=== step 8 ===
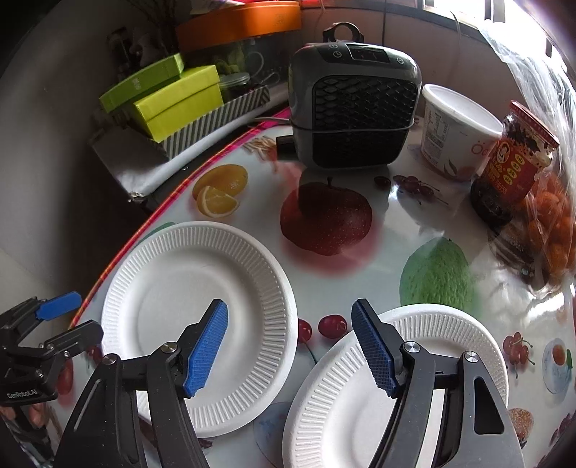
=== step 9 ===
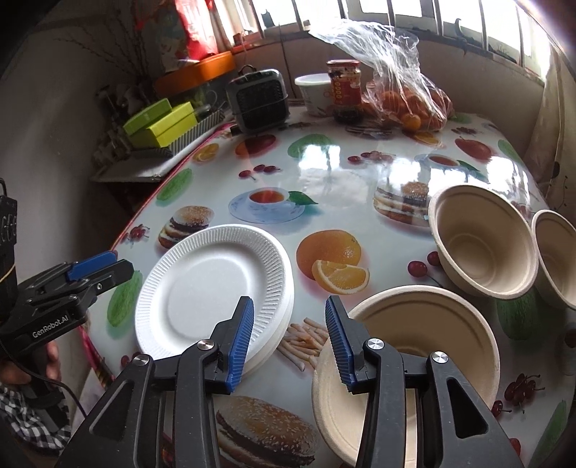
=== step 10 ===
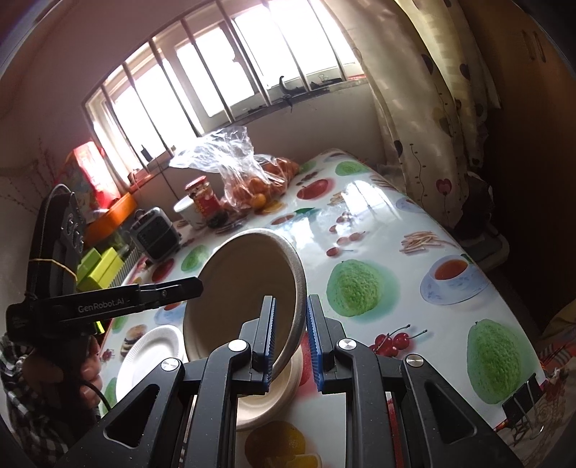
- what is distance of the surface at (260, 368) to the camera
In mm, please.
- 70 mm from the camera.
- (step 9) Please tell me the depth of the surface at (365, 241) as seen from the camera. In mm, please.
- About 218 mm from the camera.
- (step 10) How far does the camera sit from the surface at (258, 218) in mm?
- Somewhere near 514 mm.
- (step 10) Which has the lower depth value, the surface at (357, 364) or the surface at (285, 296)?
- The closer one is the surface at (357, 364).
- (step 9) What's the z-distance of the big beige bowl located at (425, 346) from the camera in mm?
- I'd estimate 137 mm.
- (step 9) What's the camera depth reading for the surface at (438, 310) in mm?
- The depth is 126 mm.
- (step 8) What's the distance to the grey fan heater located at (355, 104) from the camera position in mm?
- 144 mm from the camera.
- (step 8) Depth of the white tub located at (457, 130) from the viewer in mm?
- Its depth is about 156 mm.
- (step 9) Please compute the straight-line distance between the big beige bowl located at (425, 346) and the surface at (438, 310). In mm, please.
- 35 mm or so.
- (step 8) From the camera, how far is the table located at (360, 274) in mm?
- The camera is 162 mm from the table located at (360, 274).
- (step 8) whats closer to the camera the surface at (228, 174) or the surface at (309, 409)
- Pretty sure it's the surface at (309, 409).
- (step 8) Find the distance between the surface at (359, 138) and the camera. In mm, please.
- Approximately 173 mm.
